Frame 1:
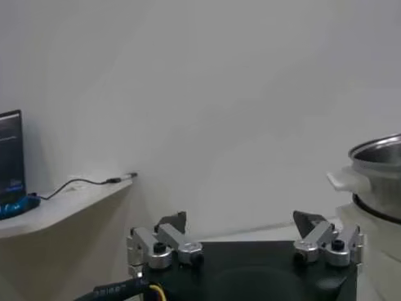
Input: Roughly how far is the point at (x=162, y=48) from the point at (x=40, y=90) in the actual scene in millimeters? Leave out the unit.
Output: 381
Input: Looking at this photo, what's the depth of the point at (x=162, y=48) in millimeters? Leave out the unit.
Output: 724
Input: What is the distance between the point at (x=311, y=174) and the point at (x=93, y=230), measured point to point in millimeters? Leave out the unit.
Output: 650
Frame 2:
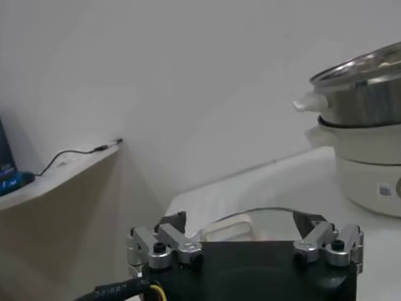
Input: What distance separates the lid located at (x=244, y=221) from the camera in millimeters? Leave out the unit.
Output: 408
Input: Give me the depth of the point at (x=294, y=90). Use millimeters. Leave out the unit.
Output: 718
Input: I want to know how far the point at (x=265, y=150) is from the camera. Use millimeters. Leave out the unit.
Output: 771
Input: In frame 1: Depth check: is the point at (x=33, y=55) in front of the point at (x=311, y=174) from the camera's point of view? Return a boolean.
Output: false
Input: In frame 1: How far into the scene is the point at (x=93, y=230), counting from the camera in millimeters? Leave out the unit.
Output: 829
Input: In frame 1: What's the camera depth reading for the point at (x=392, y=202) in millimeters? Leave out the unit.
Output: 297
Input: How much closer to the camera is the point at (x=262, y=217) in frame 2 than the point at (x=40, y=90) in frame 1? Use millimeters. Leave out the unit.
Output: 302
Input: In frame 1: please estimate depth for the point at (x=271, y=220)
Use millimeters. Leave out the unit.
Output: 721
